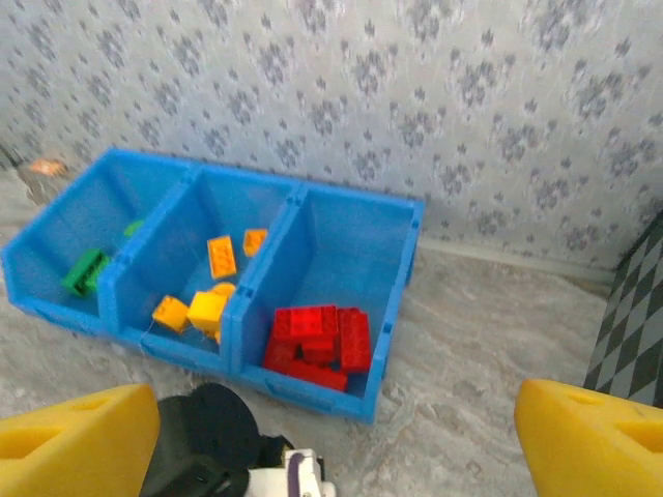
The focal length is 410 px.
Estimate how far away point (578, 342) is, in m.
0.472
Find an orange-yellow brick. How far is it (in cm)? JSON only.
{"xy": [252, 237], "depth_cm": 57.6}
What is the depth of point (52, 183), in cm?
71.8
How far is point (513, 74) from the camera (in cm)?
40.3
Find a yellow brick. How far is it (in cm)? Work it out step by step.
Location: (171, 311)
Edge pixels: (165, 327), (179, 301)
Size in pixels = √((179 - 165)² + (327 - 301)²) = 30 px
Physical size ≈ 3.4 cm
Distance = focal length · physical size / size in pixels = 410 · 3.4 / 30 = 46.5 cm
